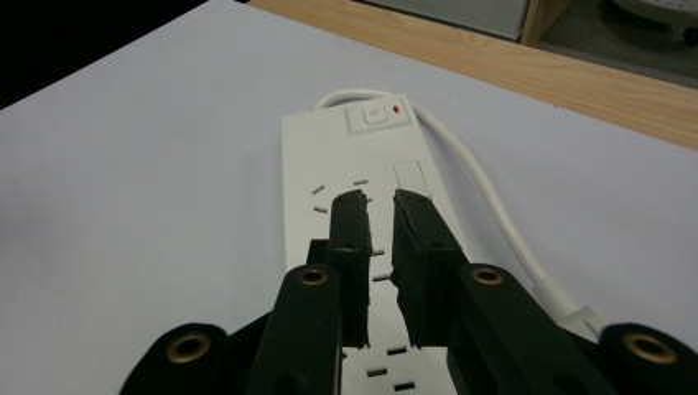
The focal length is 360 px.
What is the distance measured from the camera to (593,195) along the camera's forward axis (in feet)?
0.666

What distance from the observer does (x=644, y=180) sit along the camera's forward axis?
20.5 cm

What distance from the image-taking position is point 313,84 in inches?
11.87

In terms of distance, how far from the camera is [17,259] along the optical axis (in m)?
0.226

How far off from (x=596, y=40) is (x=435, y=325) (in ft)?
5.768

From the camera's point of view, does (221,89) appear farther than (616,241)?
Yes

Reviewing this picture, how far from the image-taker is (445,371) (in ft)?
0.437

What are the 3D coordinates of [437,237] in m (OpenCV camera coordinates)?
(0.020, 0.009, 0.080)

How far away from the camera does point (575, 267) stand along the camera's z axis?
17.8 cm

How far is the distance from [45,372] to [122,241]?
0.249 ft

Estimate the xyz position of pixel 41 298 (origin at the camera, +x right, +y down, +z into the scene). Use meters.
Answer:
(-0.177, 0.059, 0.205)

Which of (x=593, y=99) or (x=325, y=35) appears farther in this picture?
(x=325, y=35)

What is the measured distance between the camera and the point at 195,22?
0.402 m

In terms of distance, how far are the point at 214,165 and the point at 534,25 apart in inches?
57.38

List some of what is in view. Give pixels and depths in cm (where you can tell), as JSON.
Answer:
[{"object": "power strip", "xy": [318, 165], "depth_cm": 20.8}, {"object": "white cord", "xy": [491, 193]}, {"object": "tiny red light", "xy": [395, 107], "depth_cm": 22.9}]

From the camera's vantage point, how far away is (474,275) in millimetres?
71

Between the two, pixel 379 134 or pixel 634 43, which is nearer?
pixel 379 134

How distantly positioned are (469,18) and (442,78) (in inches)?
53.21
